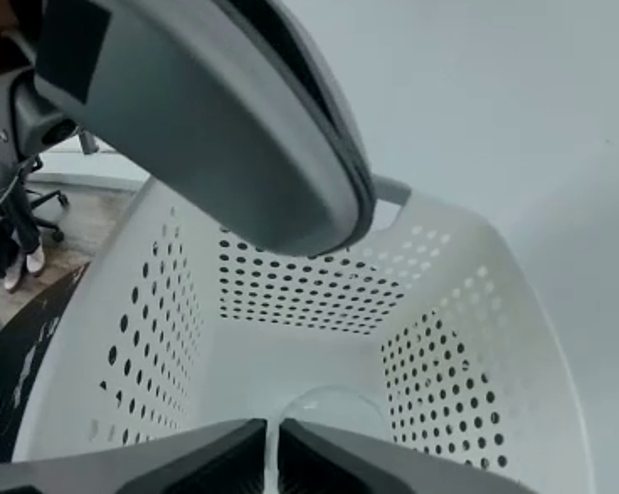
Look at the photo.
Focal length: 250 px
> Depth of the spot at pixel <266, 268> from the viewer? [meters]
0.230 m
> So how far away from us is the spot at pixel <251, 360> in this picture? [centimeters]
26.5 cm
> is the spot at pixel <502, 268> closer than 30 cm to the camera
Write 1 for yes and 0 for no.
1
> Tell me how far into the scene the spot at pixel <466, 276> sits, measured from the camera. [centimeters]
21.2 cm
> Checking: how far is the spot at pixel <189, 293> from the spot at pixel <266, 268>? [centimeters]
7.4 cm
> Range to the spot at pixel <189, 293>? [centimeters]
20.5 cm
